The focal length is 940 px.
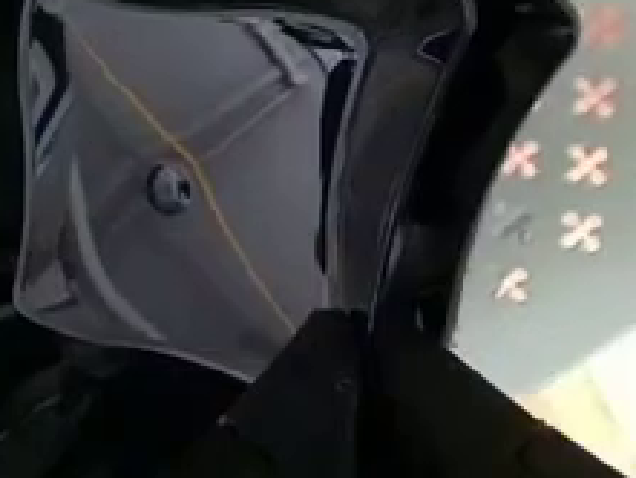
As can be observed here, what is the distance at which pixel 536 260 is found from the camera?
6.67 inches

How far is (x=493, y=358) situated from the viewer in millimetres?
180

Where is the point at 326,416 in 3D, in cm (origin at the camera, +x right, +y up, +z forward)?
(0.1, -1.4, 7.8)

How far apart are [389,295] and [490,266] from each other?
0.059 metres

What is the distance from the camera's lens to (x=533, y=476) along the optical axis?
6.8 centimetres

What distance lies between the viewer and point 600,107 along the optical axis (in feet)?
0.512

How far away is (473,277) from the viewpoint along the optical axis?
6.89 inches

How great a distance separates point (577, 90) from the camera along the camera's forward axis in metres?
0.157

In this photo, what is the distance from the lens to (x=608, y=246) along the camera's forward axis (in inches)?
6.45

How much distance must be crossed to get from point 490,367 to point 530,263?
0.024 metres

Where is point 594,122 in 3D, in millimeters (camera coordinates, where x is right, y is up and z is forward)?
(46, 20, 157)

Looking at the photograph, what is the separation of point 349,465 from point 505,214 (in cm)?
10.5

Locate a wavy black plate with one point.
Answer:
(122, 177)

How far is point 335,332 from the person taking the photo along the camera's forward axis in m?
0.099
